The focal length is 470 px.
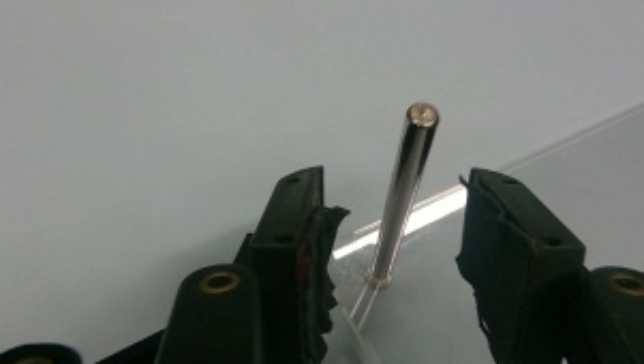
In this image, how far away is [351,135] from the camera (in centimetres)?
16.9

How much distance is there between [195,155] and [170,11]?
8.2cm

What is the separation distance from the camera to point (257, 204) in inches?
5.93

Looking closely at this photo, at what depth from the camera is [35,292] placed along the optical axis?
0.433 feet

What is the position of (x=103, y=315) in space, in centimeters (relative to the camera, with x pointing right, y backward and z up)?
(-5.9, -12.9, -3.6)

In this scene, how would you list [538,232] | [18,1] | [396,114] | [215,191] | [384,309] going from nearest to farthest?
[538,232] < [384,309] < [215,191] < [396,114] < [18,1]

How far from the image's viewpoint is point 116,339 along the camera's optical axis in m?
0.125

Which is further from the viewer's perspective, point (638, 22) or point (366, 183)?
point (638, 22)

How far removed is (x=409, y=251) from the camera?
142 mm

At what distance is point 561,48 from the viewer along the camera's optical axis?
0.673 feet

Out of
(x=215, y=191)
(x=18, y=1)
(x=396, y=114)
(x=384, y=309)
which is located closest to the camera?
(x=384, y=309)

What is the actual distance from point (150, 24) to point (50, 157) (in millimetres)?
74

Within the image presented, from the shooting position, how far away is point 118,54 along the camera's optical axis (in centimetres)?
18.9

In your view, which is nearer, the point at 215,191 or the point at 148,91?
the point at 215,191

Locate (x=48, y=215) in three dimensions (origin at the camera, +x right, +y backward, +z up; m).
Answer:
(-0.083, -0.146, -0.010)

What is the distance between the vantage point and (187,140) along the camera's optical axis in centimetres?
16.5

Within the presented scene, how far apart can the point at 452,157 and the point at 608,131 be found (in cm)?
6.8

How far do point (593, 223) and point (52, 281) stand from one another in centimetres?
16.8

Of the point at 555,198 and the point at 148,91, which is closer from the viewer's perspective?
the point at 555,198

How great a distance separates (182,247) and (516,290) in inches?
3.91

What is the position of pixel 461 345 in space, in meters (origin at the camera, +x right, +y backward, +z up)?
(0.039, -0.126, -0.046)

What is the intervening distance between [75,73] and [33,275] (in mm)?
82

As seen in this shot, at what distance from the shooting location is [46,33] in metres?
0.195
